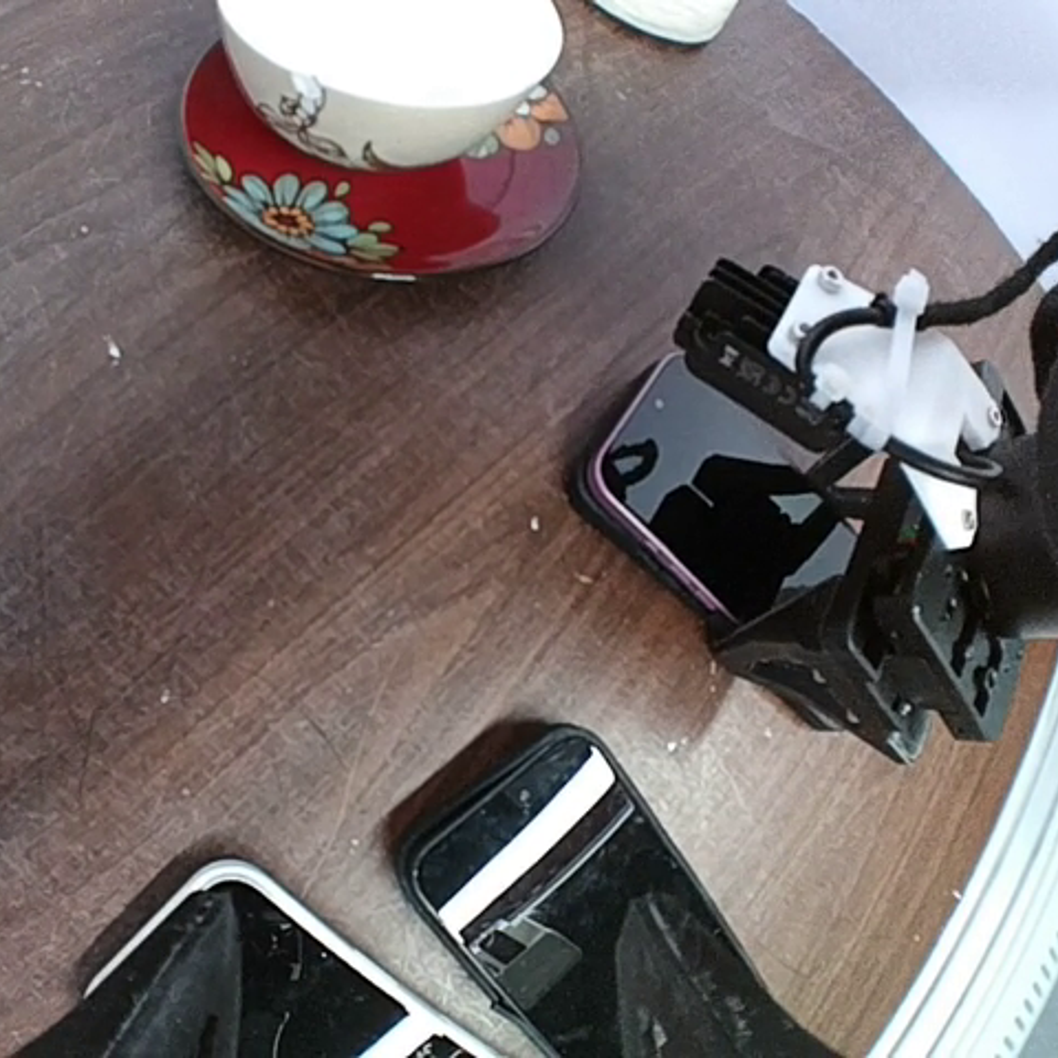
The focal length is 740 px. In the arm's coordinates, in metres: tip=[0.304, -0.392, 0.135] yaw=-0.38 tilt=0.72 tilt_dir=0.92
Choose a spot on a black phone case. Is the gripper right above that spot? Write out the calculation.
Black phone case: pixel (419, 838)
Spot straight below the gripper: (334, 836)
Error right in the picture ≈ 0.023 m
Error up in the picture ≈ 0.001 m
Picture right, in the arm's axes = (cos(yaw), sin(yaw)) = (cos(-0.38), sin(-0.38)) = (0.929, -0.371)
Picture up, in the arm's axes = (-sin(yaw), cos(yaw)) = (0.371, 0.929)
Move = error right × picture right + error up × picture up = 0.023 × (0.929, -0.371) + 0.001 × (0.371, 0.929) = (0.022, -0.008) m
Target = tip + move = (0.304, -0.392) + (0.022, -0.008) = (0.326, -0.400) m
Length of the move = √(0.022² + (-0.008)²) = 0.023 m
Lined up (within 0.02 m)? 0.023 ≥ 0.02, so no
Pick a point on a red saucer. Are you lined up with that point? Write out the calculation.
Red saucer: pixel (479, 210)
Spot straight below the gripper: (334, 836)
Error right in the picture ≈ 0.042 m
Error up in the picture ≈ 0.220 m
Picture right, in the arm's axes = (cos(yaw), sin(yaw)) = (cos(-0.38), sin(-0.38)) = (0.929, -0.371)
Picture up, in the arm's axes = (-sin(yaw), cos(yaw)) = (0.371, 0.929)
Move = error right × picture right + error up × picture up = 0.042 × (0.929, -0.371) + 0.220 × (0.371, 0.929) = (0.121, 0.189) m
Target = tip + move = (0.304, -0.392) + (0.121, 0.189) = (0.425, -0.203) m
Length of the move = √(0.121² + 0.189²) = 0.224 m
Lined up (within 0.02 m)? 0.224 ≥ 0.02, so no
